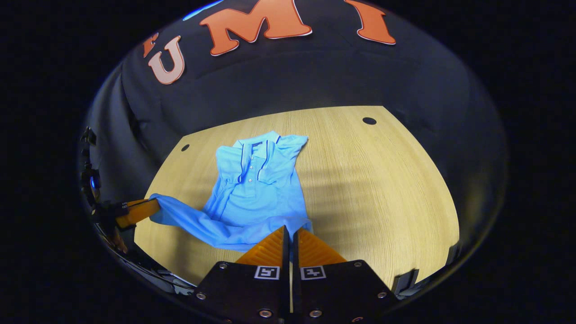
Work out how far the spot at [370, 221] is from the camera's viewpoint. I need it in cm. It's about 23.0cm away.
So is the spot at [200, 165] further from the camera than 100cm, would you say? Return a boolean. false
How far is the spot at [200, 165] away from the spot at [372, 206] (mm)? About 541mm, straight-line.
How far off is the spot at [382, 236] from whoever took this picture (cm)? 19.9cm from the camera.
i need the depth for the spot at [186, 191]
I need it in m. Estimated at 0.374m.
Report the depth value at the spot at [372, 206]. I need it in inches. 9.8in.
